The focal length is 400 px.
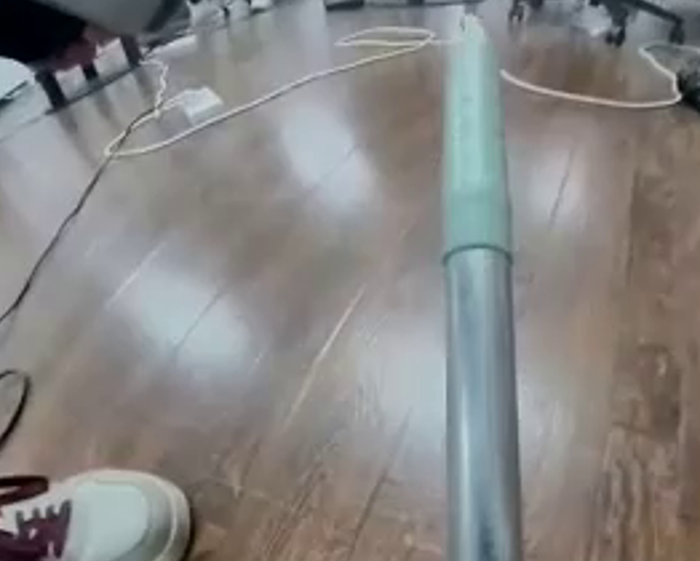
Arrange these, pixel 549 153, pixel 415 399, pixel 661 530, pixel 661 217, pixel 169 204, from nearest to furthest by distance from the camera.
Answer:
pixel 661 530 < pixel 415 399 < pixel 661 217 < pixel 549 153 < pixel 169 204

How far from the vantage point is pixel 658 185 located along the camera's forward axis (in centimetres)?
49.3

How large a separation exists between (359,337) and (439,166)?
32.3cm

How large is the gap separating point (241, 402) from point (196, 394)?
0.179 feet

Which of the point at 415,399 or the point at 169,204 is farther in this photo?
the point at 169,204

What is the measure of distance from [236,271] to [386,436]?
0.971 feet

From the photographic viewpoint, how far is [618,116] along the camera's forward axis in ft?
2.219

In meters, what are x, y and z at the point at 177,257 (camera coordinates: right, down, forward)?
(-0.232, -0.036, 0.573)

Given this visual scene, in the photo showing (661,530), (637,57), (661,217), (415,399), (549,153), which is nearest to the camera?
(661,530)

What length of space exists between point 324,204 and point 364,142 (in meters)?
0.180

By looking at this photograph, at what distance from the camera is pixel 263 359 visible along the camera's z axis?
40.8 cm

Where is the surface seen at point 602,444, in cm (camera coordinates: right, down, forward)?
(19.6, 12.5, 25.6)

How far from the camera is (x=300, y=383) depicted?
375mm

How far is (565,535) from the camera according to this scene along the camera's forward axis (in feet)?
0.710

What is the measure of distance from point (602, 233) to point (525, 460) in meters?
0.316

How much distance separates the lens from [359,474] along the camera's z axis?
0.977 ft

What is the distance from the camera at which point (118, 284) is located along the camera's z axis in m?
0.571

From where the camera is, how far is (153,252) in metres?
0.600

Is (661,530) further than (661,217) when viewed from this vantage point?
No

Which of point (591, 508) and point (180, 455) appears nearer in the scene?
point (591, 508)

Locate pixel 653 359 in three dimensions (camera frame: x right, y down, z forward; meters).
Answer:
(0.277, 0.061, 0.298)

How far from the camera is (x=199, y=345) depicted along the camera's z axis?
17.49 inches

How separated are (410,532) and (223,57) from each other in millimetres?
1647
